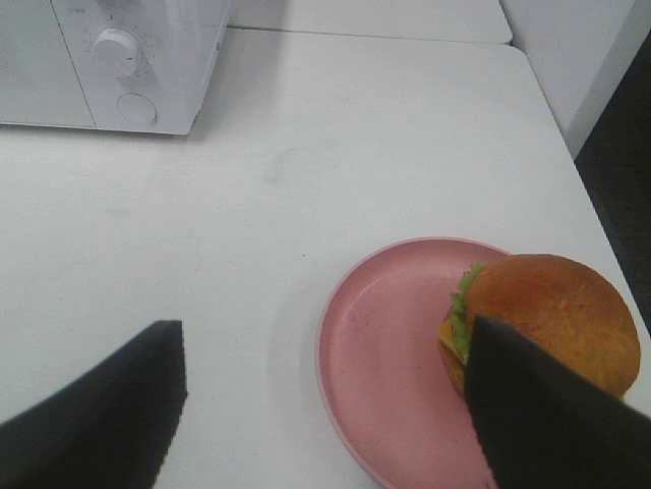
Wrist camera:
[request] Estimate the distance from the fingertips to the white microwave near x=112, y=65.
[reply] 40.0 cm.
[request] Can you tell me the distance from the gripper's fingers to the round pink plate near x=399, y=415?
[reply] 24.8 cm.
[request] In 3D, how far are the fingertips from the round button near x=136, y=107?
[reply] 43.4 cm.
[request] What lateral offset do the fingertips have to make up to be aligned with the burger?
[reply] Right by 12.5 cm.
[request] The burger — how far ahead of the fingertips along the approach axis?
[reply] 13.8 cm.
